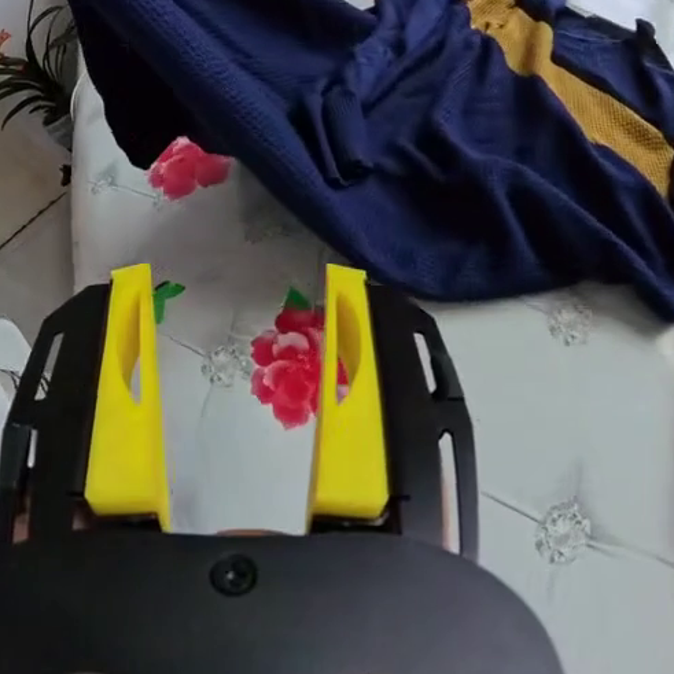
State how much farther from the camera the surface at (162,220) is than the surface at (176,309). Give it in centimetres. Format: JSON
=> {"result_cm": 4.0}
State how much farther from the camera the surface at (225,420) is than the surface at (356,302). Give it in centimetres. Format: JSON
=> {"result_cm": 12.8}
How far is the surface at (232,433) to the surface at (356,302)? Give it in centimetres. Format: JSON
=> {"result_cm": 15.6}
